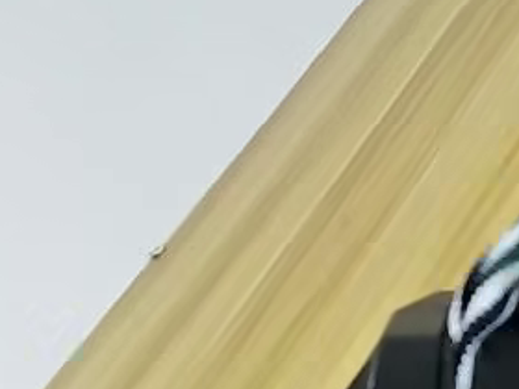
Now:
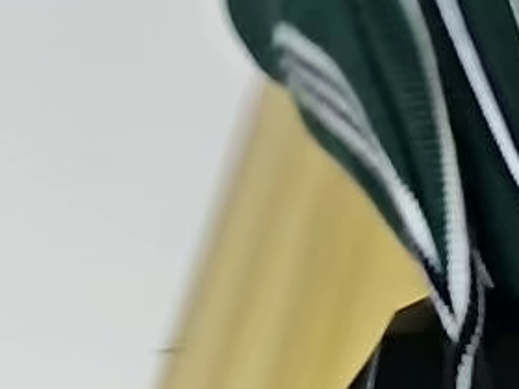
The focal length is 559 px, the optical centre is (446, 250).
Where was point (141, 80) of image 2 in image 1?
[209, 11]
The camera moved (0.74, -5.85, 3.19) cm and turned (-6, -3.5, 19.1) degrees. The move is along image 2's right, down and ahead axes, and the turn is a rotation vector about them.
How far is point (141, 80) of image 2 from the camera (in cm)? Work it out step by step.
Match in image 1: (209, 11)
Lens distortion: small
Corrected for the turn = (209, 11) rotated by (6, 3.5, -19.1) degrees = (163, 36)
Disparity in y = 36 − 80 = -44 px
Pixels from centre = 36 − 250 = -214 px
Depth = (focal length × move down − pixels from centre × move ahead) ÷ disparity = (559 × (-5.85) − (-214) × 3.19) ÷ (-44) = (-3270.15 − (-682.66)) ÷ (-44) = -2587.49 ÷ (-44) = 58.8 cm
